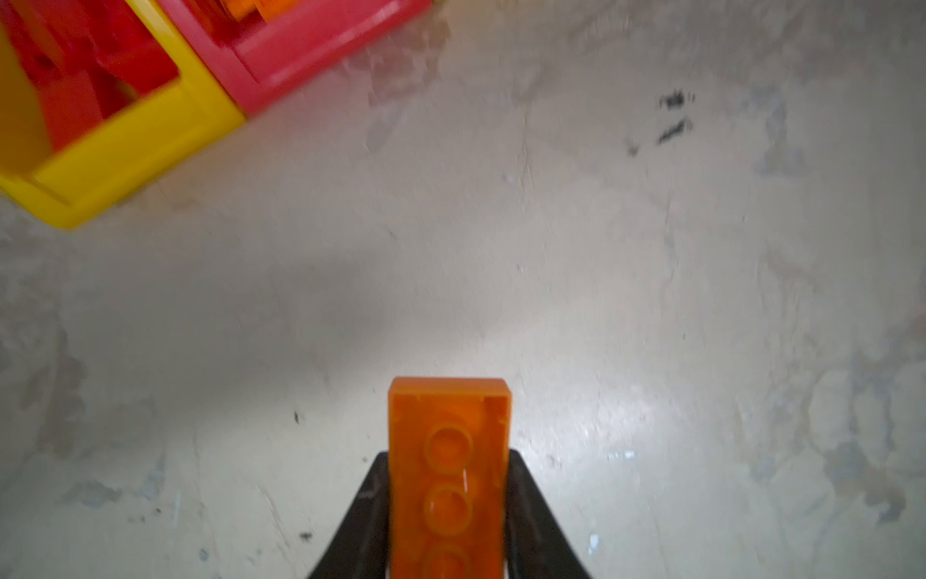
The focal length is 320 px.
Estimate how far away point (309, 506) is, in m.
0.192
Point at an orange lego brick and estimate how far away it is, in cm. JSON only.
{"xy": [448, 415], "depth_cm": 7.2}
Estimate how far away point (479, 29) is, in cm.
20.4
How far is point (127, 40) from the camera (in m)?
0.163
